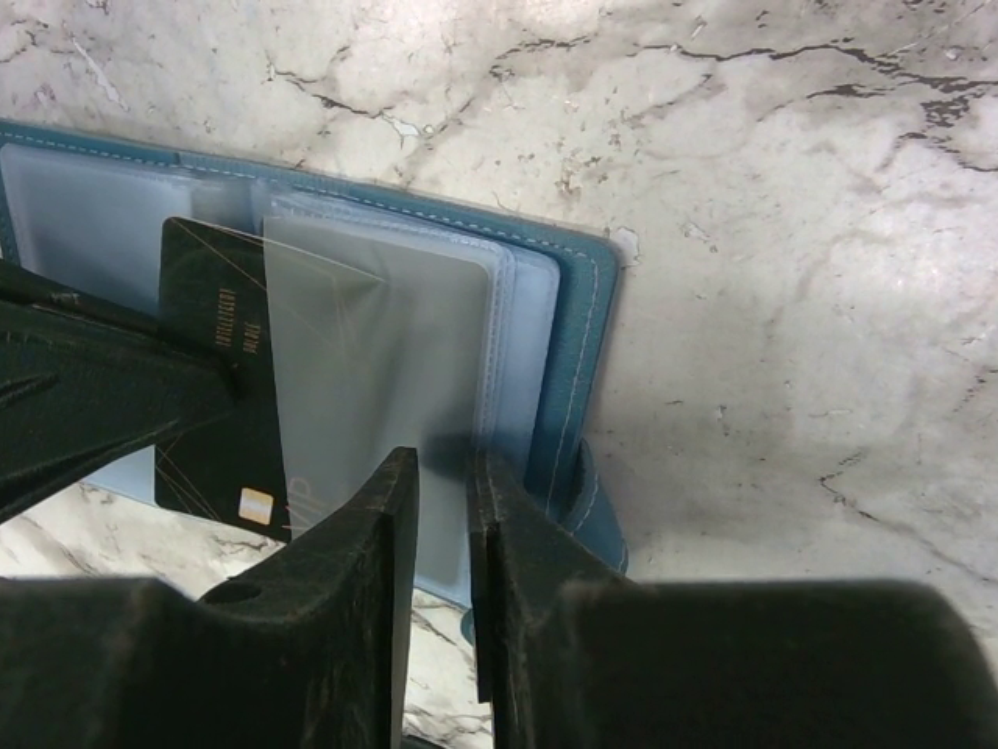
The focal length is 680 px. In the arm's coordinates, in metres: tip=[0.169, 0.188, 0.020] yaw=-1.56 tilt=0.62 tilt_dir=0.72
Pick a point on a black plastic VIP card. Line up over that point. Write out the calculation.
Black plastic VIP card: pixel (220, 482)
Going straight down, the gripper lands at: (452, 454)
Gap right in the picture ≈ -0.061 m
Gap up in the picture ≈ -0.017 m
Picture right, in the arm's axes = (cos(yaw), sin(yaw)) = (cos(-1.56), sin(-1.56)) = (0.011, -1.000)
Picture up, in the arm's axes = (-sin(yaw), cos(yaw)) = (1.000, 0.011)
Move = gap right × picture right + gap up × picture up = -0.061 × (0.011, -1.000) + (-0.017) × (1.000, 0.011) = (-0.018, 0.061) m
Goal = tip + move = (0.169, 0.188) + (-0.018, 0.061) = (0.151, 0.249) m
Distance to move = √((-0.018)² + 0.061²) = 0.064 m
Lined up before moving (within 0.02 m)? 0.064 ≥ 0.02, so no
